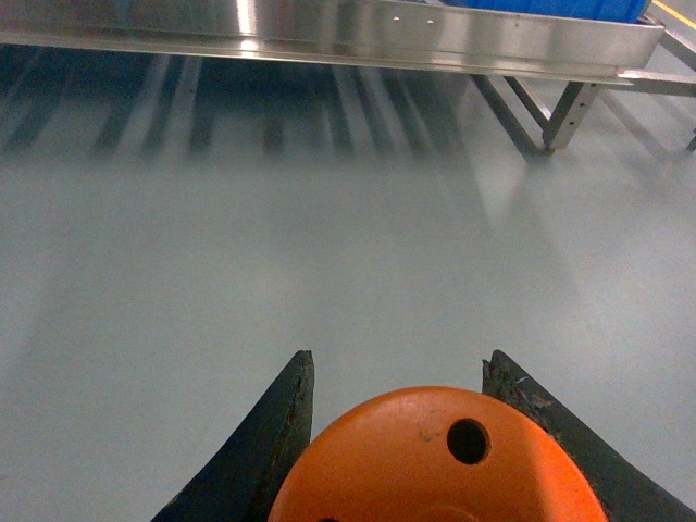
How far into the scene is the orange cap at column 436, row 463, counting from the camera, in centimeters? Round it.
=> Its depth is about 6 centimeters.
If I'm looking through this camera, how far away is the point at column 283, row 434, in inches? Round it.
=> Looks like 3 inches.
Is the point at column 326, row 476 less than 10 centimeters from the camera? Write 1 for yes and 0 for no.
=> 1
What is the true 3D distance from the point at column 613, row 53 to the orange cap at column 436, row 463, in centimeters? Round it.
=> Close to 101 centimeters.
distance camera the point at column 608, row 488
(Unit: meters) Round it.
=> The depth is 0.06 meters.
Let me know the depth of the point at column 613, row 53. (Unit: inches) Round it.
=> Somewhere near 32 inches.
